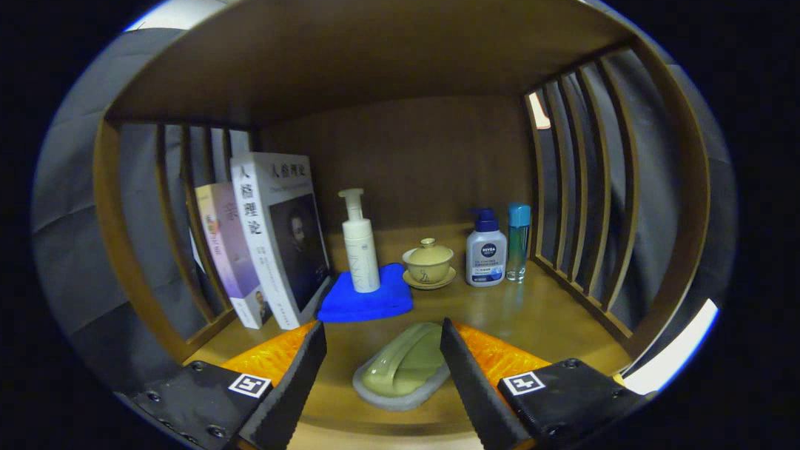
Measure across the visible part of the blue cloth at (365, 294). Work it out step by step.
True size ≈ 13.2 cm
Edges: (322, 303), (409, 286)
Size in pixels = √((409 - 322)² + (303 - 286)²) = 89 px
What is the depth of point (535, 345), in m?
0.201
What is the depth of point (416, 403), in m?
0.153
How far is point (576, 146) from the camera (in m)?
0.216
